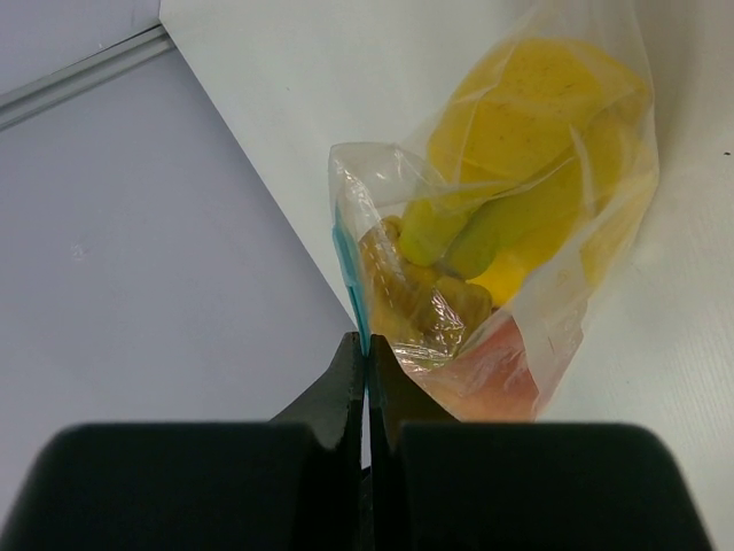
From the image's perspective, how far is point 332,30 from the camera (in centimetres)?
33.4

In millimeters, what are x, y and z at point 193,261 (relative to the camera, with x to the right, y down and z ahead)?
(-285, -31, 714)

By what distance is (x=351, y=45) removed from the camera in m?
0.33

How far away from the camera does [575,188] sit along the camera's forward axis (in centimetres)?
17.3

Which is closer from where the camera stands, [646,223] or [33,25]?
[646,223]

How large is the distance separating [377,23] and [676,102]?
0.19 m

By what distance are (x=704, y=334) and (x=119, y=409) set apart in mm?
739

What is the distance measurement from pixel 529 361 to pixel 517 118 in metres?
0.10

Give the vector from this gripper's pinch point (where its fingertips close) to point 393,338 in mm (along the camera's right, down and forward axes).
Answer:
(9, 0, 5)

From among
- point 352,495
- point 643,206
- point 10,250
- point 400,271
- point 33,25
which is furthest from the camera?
point 10,250

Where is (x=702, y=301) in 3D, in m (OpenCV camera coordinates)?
(0.172, 0.011, 0.231)

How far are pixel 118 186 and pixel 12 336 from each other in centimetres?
25.3

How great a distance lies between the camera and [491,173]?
162mm

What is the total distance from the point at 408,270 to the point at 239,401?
0.69 meters

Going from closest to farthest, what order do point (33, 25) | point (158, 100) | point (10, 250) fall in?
point (33, 25) → point (10, 250) → point (158, 100)

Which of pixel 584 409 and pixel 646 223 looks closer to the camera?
pixel 646 223

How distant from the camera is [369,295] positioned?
15.3cm

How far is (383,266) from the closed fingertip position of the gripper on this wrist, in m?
0.03

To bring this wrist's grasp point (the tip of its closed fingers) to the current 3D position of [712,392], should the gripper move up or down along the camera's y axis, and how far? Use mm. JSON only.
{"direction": "down", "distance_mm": 47}

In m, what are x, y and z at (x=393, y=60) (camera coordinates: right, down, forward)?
(0.015, -0.149, 0.302)

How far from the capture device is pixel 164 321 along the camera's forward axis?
0.70 meters

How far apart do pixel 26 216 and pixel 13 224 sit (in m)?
0.02

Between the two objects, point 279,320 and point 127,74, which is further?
point 279,320

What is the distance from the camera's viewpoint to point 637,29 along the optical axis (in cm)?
17.8

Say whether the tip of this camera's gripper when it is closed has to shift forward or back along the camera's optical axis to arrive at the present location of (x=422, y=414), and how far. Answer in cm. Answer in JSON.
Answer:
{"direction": "back", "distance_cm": 6.9}

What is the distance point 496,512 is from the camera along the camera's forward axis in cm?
3.0

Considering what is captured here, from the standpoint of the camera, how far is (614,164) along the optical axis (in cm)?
18.3
